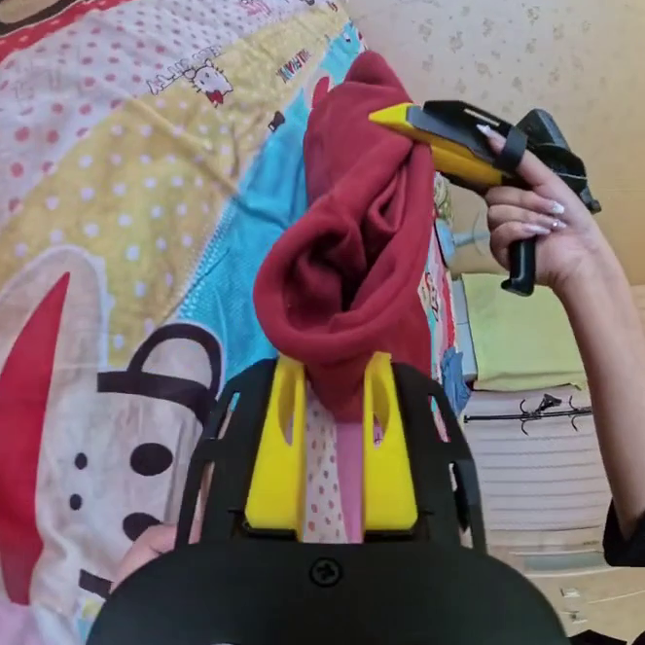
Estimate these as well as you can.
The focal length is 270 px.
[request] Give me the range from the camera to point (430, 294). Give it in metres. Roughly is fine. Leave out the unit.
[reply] 1.08
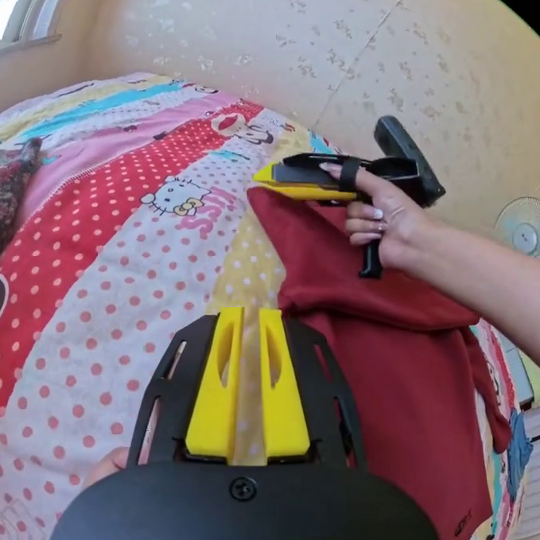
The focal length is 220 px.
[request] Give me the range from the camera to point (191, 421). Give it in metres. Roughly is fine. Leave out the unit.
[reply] 0.06
